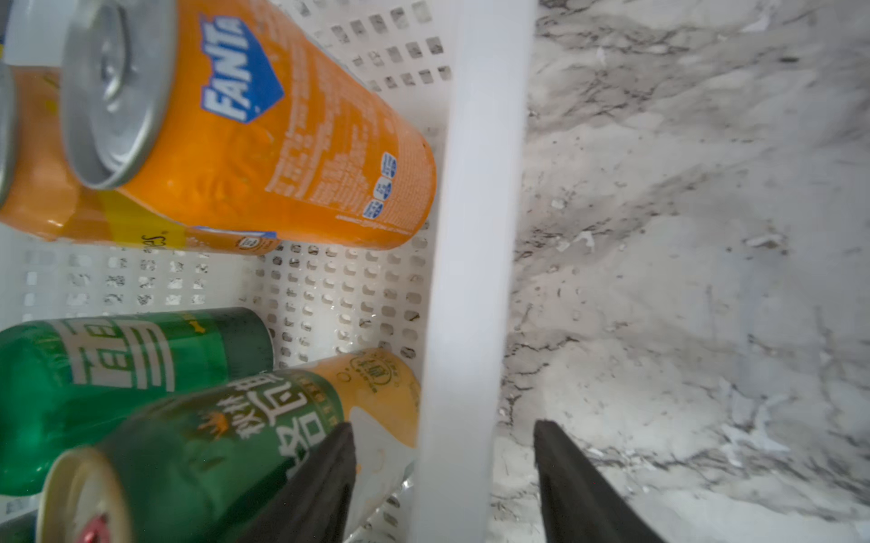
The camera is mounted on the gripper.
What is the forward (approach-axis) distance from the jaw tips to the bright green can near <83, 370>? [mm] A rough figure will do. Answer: 28
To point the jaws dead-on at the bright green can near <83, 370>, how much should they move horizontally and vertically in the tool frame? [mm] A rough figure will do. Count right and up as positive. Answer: -142, 0
